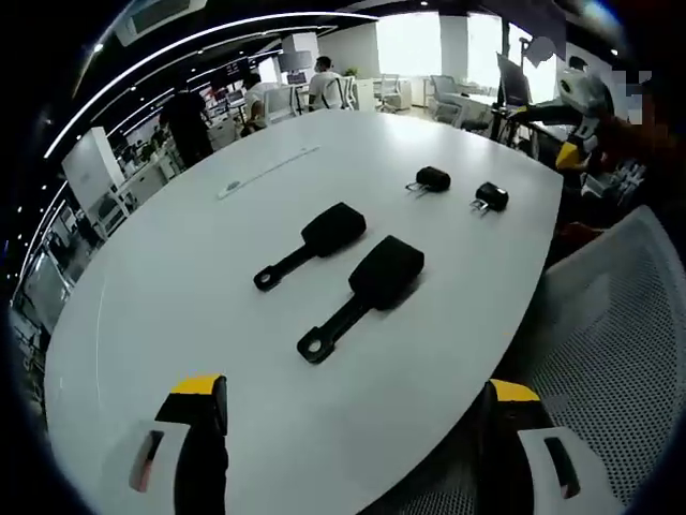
Operator: Please estimate how far point (459, 421) lies from point (388, 141). (Unit: mm) Roughly is fine. Number only.
Robot: 616
Operator: Camera-to-point (170, 370) range (mm)? Roughly is fine. Number only.
Robot: 204
Operator: Work out how far point (309, 190) is from the camera's viewpoint. (Unit: mm) Roughly is fine. Number only.
Robot: 399
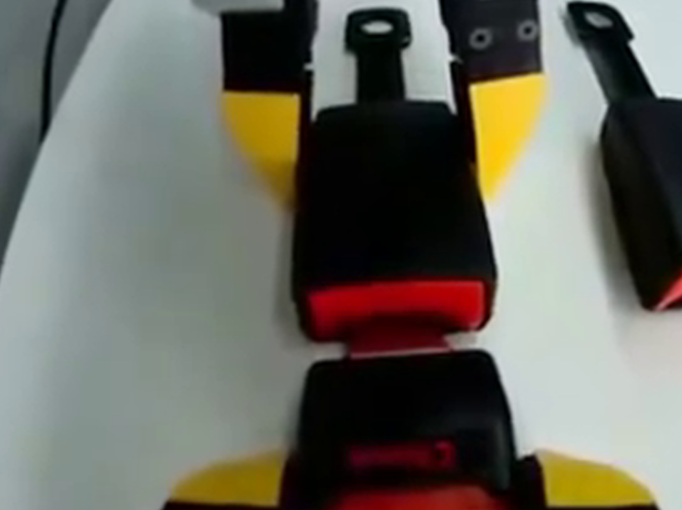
Operator: Please estimate how far point (26, 205) lies from point (653, 347). (Unit: mm) Roughly is fine. Number only.
Robot: 232
Operator: Camera-to-point (377, 23) range (mm)? Roughly is fine. Number only.
Robot: 211
Operator: Work out how far point (26, 205) is from the camera's viewpoint. (Unit: mm) Roughly is fine. Number only.
Robot: 187
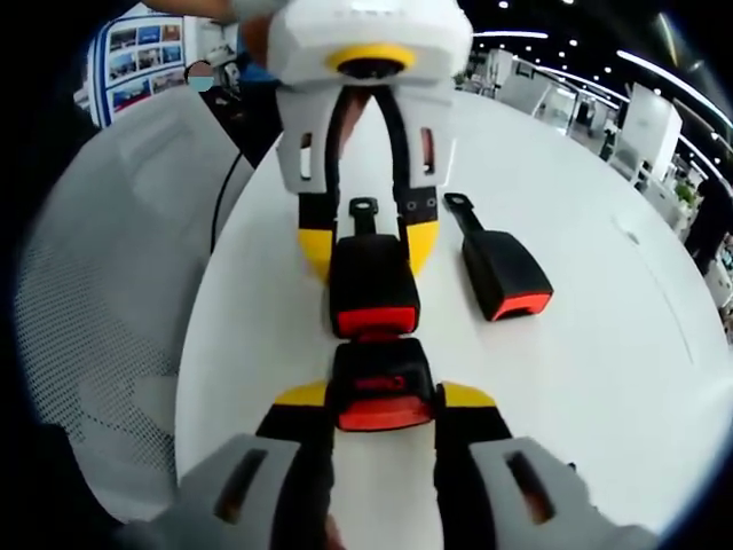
Operator: Please estimate how far point (333, 351) lies from point (558, 212). (Unit: mm) Roughly is fine. Number only.
Robot: 321
Operator: Camera-to-point (212, 269) range (mm)? Roughly is fine. Number only.
Robot: 182
Operator: Work out how far point (300, 331) is from the camera's viewpoint. (Unit: mm) Roughly is fine. Number only.
Robot: 149
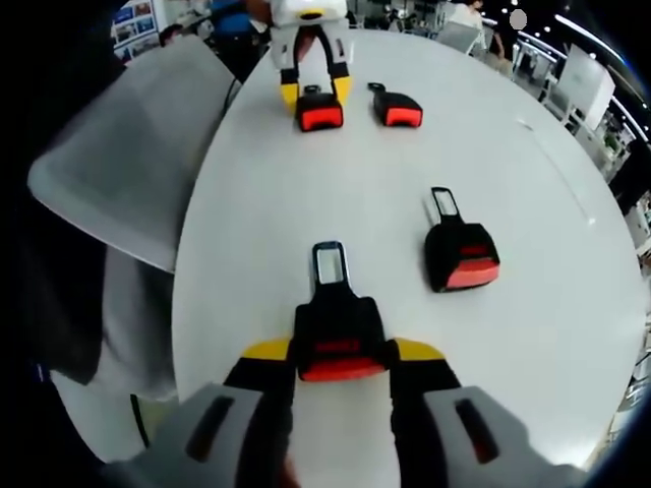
Operator: Please estimate how far point (418, 303) lies from point (224, 210). (Unit: mm) Roughly is fine. Number only.
Robot: 179
Operator: Camera-to-point (396, 110) range (mm)? Roughly is fine. Number only.
Robot: 201
Operator: Work out how far point (165, 220) is from the camera's viewpoint. (Unit: mm) Roughly is fine. Number only.
Robot: 170
